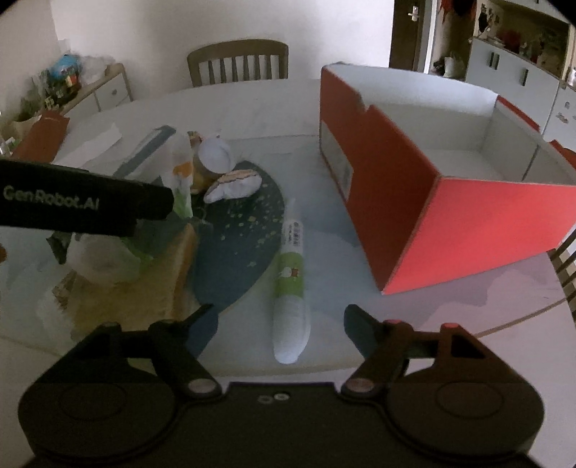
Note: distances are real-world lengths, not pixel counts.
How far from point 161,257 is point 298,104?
0.361 m

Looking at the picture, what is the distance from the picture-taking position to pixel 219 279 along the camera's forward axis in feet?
0.661

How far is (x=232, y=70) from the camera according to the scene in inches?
39.82

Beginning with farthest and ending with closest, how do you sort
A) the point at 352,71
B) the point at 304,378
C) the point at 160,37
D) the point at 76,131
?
1. the point at 160,37
2. the point at 76,131
3. the point at 352,71
4. the point at 304,378

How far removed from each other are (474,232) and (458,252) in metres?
0.022

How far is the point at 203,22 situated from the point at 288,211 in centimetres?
115.6

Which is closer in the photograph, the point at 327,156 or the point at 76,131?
the point at 327,156

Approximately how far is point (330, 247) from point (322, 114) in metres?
0.154

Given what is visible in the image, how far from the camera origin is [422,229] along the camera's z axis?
0.425 feet

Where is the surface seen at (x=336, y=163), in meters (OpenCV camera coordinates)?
(0.054, -0.081, 0.254)

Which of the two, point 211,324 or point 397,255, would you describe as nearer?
point 211,324

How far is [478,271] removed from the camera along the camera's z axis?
187mm

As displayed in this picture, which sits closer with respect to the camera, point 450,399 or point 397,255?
point 450,399

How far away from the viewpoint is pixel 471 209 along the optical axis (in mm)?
120

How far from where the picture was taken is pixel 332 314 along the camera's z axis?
7.09 inches

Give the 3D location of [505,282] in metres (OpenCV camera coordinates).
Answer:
(0.208, 0.034, 0.184)

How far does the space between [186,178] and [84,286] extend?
0.118 meters

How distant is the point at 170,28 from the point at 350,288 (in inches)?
50.73

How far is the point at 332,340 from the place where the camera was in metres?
0.168

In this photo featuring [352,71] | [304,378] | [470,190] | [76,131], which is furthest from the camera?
[76,131]

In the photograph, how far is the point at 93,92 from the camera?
71.3 cm

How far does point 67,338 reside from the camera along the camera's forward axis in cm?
16.0

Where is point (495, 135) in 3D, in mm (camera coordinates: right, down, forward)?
(315, -162, 277)
